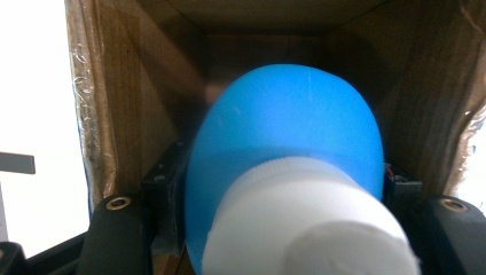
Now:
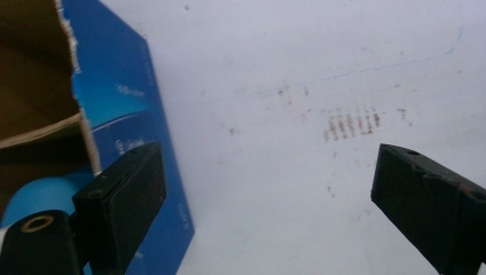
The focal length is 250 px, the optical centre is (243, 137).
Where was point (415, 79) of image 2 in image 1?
out of view
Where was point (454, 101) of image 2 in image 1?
out of view
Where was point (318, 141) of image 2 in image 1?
out of view
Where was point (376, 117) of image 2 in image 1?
out of view
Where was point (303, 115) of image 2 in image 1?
out of view
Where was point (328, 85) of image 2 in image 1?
out of view
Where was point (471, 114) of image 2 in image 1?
out of view
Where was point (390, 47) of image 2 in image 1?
out of view
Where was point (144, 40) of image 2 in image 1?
out of view
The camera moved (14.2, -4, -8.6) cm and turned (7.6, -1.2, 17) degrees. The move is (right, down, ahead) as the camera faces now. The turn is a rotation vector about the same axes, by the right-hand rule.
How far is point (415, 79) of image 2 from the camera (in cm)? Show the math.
Match in image 1: out of view, so can't triangulate
Depth by eye: about 30.4 cm
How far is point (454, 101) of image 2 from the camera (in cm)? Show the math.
Match in image 1: out of view, so can't triangulate
Depth by eye: about 30.7 cm
